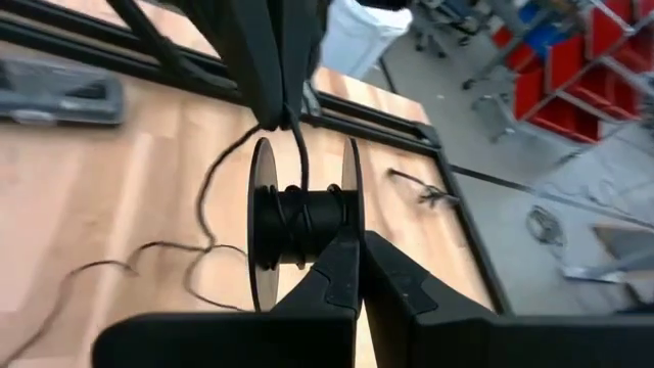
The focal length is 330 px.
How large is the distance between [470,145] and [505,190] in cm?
43.8

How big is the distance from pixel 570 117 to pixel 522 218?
1248mm

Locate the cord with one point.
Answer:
[302, 154]

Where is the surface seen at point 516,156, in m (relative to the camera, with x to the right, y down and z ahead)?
(1.680, -0.257, 2.935)

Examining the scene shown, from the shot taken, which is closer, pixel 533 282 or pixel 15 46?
pixel 15 46

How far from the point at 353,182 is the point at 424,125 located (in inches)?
25.26

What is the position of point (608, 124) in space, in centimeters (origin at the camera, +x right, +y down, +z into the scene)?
(264.2, -58.1, 308.4)

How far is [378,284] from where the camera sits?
0.259ft

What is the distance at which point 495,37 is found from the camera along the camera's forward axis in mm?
3222

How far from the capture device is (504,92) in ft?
10.270

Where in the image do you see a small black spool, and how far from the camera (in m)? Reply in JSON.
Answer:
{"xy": [304, 219], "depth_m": 0.121}

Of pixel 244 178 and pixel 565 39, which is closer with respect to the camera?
pixel 244 178

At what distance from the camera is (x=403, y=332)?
2.52 inches

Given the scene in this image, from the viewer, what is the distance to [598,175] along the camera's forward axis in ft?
12.199

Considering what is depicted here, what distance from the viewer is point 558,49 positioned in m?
2.611

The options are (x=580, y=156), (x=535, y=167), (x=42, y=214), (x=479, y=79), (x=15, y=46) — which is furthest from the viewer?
(x=580, y=156)

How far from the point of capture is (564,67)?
2.528 meters

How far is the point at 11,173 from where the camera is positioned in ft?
1.020

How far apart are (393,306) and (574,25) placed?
3412 millimetres
